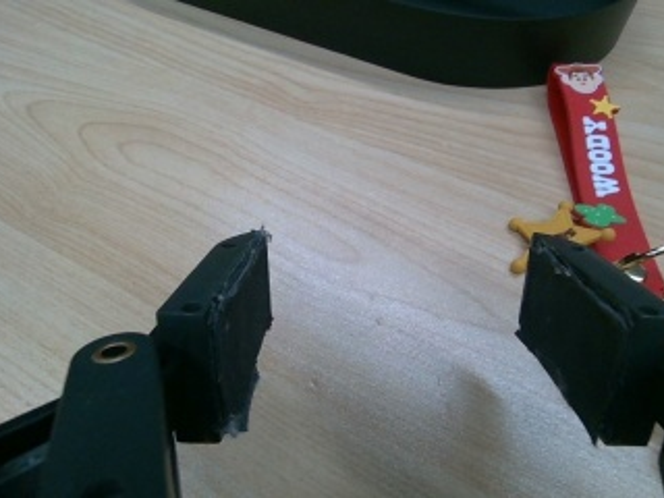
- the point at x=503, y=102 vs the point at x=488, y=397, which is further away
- Looks like the point at x=503, y=102.
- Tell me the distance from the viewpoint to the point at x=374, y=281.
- 13.5 cm or so.
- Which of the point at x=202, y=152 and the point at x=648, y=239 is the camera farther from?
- The point at x=202, y=152 lies farther out.
